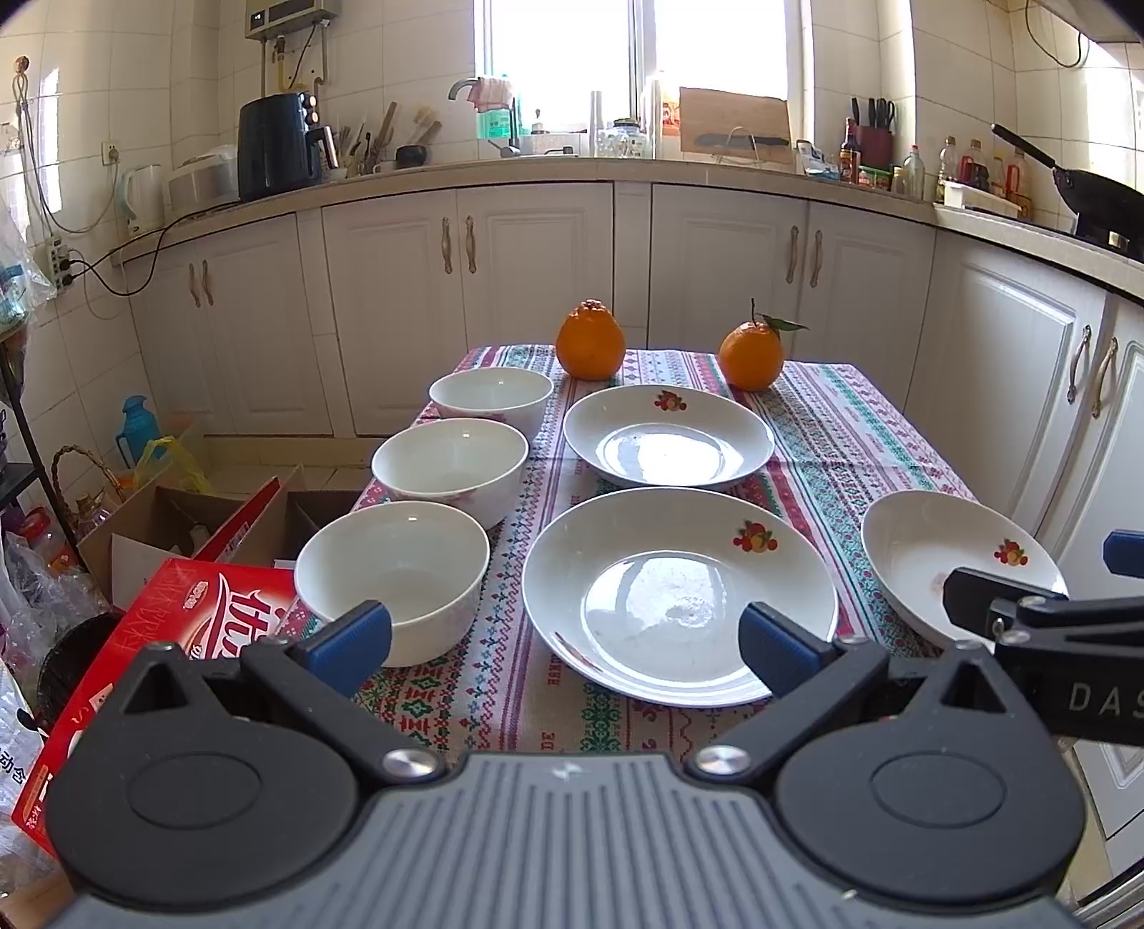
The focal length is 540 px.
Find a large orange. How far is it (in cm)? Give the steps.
Location: (590, 343)
Opposite edges: (565, 318), (617, 370)
Span in the image = sqrt((617 - 565)**2 + (370 - 318)**2) = 74 px
Actual span ~ 8.4 cm
Distance = focal length * actual span / span in the image = 540 * 8.4 / 74 = 61.3 cm
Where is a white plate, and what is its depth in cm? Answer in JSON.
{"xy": [637, 585], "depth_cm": 32.2}
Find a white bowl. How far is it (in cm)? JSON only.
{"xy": [415, 556], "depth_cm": 31.6}
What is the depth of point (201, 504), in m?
0.811
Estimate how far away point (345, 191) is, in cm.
107.5
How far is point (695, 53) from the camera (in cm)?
127.7
